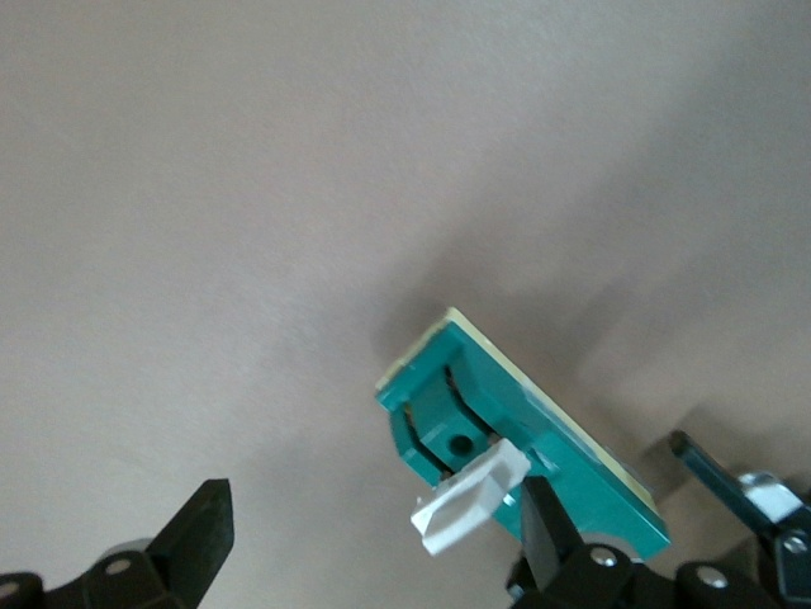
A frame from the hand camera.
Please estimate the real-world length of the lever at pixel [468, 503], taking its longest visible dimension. 1.6 inches or so.
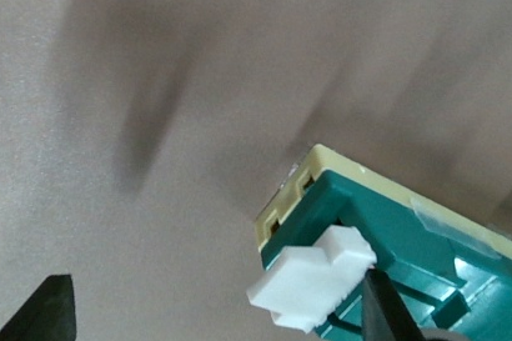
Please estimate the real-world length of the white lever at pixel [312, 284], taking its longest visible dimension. 1.6 inches or so.
